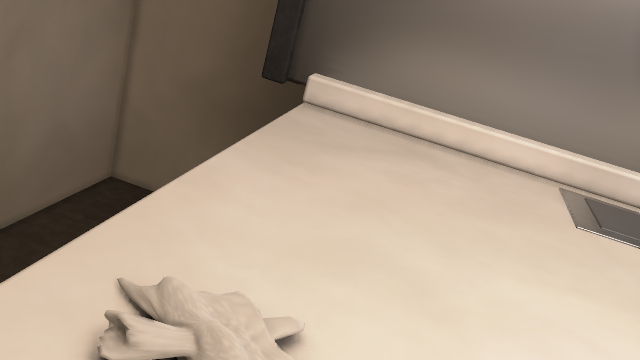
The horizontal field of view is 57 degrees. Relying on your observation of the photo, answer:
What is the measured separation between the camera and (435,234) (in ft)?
3.531

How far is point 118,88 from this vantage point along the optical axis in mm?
2824

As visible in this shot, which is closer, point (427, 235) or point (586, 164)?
point (427, 235)

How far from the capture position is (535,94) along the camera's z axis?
1.773 meters

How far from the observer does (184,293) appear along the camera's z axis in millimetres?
637

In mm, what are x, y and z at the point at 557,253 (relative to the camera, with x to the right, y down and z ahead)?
(459, 142, 1145)

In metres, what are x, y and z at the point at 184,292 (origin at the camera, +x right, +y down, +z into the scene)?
(-0.146, 0.121, 0.639)

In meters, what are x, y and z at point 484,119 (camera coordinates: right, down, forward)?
(0.508, -0.187, 1.830)

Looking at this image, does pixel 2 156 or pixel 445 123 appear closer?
pixel 445 123

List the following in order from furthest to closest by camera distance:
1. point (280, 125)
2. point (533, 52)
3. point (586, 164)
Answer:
point (533, 52) > point (586, 164) > point (280, 125)

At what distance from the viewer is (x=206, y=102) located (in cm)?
278.0

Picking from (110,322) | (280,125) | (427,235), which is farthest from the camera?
(280,125)

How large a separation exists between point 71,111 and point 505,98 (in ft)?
5.821

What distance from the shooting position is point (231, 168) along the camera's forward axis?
44.09 inches

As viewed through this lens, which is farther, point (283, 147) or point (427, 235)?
point (283, 147)

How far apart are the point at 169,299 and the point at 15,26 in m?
1.797

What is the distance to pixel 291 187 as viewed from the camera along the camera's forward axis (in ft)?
3.637

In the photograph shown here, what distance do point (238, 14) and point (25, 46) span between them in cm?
89.2

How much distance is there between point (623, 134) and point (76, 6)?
2015 mm

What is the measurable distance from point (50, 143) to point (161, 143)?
0.562m

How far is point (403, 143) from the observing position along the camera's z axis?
162.0 cm

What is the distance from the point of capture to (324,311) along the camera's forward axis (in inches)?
29.42

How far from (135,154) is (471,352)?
98.17 inches
